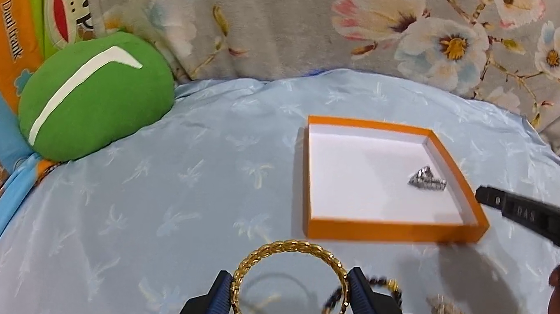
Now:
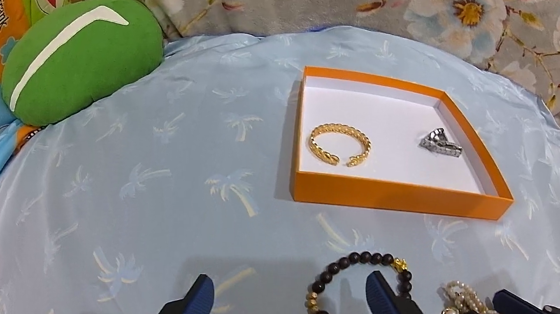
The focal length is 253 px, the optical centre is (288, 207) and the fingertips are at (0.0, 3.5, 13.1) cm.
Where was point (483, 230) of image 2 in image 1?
[463, 252]
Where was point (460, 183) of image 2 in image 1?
[444, 214]
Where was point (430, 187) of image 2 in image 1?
[418, 222]
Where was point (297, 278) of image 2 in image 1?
[313, 301]
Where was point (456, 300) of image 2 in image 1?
[438, 310]
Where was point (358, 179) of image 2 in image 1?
[360, 221]
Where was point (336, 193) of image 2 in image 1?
[342, 232]
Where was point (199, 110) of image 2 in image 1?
[217, 156]
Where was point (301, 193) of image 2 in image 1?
[313, 233]
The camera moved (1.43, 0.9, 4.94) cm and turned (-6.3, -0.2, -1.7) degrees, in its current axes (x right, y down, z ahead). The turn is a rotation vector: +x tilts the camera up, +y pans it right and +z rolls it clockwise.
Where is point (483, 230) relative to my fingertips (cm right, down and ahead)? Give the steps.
Same point in image 1: (463, 252)
Lens distortion: too large to triangulate
Estimated depth ~ 18.1 cm
Right of the camera ~ 17.9 cm
Down from the camera ~ 2.1 cm
From the fingertips = (right, down, depth) - fingertips = (17.9, 2.1, 18.1) - (0.0, 3.5, 13.1) = (17.9, -1.4, 5.0) cm
Between the fingers? no
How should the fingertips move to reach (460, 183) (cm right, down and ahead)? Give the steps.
Same point in image 1: (444, 214)
Lens distortion: too large to triangulate
Estimated depth ~ 21.9 cm
Right of the camera ~ 18.0 cm
Down from the camera ~ -2.6 cm
From the fingertips = (right, down, depth) - fingertips = (18.0, -2.6, 21.9) - (0.0, 3.5, 13.1) = (18.0, -6.1, 8.8) cm
Between the fingers? no
